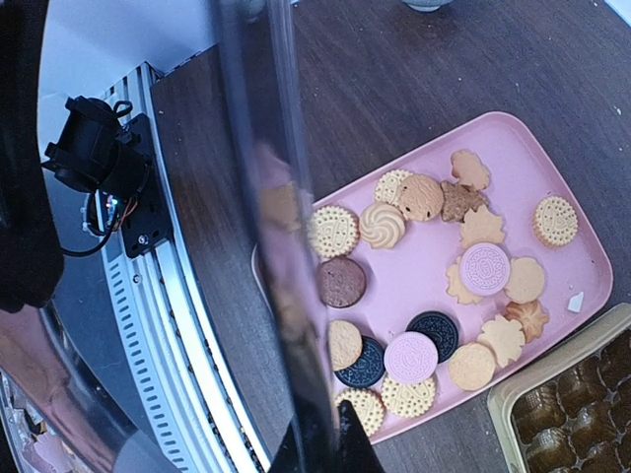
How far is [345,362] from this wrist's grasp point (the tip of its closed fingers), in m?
0.178

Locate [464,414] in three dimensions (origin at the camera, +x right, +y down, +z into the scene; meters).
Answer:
(0.129, 0.161, 0.249)

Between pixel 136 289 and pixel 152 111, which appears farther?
pixel 152 111

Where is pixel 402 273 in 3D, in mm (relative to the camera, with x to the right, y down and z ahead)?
(72, 35, 287)

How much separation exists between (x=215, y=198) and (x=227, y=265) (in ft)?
0.249

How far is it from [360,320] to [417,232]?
0.094 metres

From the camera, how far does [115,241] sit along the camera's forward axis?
368mm

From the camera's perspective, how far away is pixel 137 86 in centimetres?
43.1

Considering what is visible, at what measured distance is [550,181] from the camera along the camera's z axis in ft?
0.892

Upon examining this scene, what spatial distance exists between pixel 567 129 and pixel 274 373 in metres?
0.395

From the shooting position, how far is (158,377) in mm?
316

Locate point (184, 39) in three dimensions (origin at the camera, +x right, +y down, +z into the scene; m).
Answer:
(-0.217, -0.310, 0.443)

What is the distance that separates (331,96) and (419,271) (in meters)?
0.209

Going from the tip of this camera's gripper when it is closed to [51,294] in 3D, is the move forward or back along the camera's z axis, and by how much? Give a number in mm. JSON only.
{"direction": "back", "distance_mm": 35}

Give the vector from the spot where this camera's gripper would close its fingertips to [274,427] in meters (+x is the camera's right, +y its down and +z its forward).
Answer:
(-0.045, 0.131, 0.190)

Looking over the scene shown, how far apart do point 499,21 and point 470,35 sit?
57 mm

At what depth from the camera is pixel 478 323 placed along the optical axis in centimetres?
26.0

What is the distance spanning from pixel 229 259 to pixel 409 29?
345 mm

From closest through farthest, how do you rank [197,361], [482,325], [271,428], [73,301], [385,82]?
[482,325], [271,428], [197,361], [385,82], [73,301]

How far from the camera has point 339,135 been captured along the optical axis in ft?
1.099

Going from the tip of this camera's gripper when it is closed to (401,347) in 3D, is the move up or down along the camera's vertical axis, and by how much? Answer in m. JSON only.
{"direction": "down", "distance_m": 0.038}

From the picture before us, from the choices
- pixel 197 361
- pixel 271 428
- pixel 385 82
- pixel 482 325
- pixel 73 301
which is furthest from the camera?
pixel 73 301

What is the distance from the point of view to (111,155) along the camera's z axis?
312 millimetres

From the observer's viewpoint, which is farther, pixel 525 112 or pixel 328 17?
pixel 328 17

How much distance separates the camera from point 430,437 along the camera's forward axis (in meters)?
0.251

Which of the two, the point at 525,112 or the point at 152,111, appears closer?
the point at 525,112

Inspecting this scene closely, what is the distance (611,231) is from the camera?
24.9 cm
